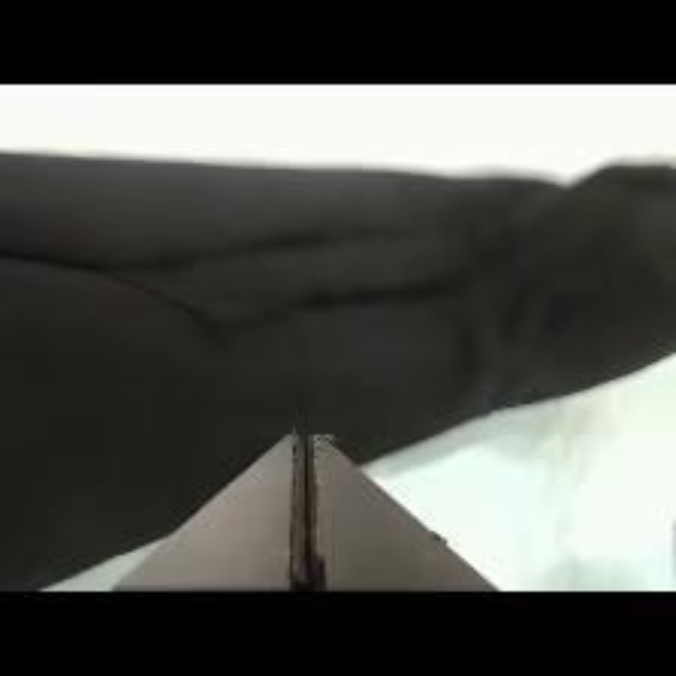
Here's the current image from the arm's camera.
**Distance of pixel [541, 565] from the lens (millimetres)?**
That's 520 mm.

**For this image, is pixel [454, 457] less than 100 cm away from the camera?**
yes

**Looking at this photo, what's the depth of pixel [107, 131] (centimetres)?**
I'd say 32.8 cm.

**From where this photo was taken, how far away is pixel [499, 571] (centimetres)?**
It's 48.7 cm away.

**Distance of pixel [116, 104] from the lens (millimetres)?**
I'd estimate 333 mm.

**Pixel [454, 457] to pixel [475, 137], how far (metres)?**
They're about 0.231 m apart.

